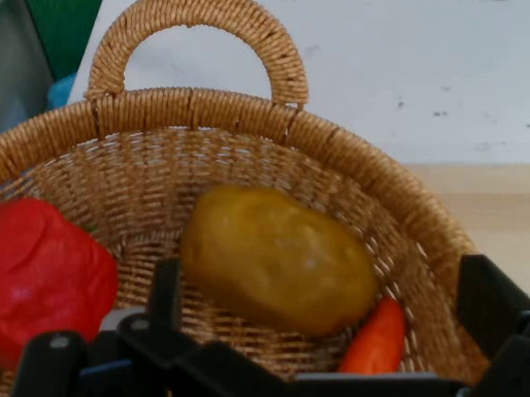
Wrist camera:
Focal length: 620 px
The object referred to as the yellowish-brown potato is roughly 89 mm long.
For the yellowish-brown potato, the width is 59 mm.
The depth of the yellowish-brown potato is 271 mm.
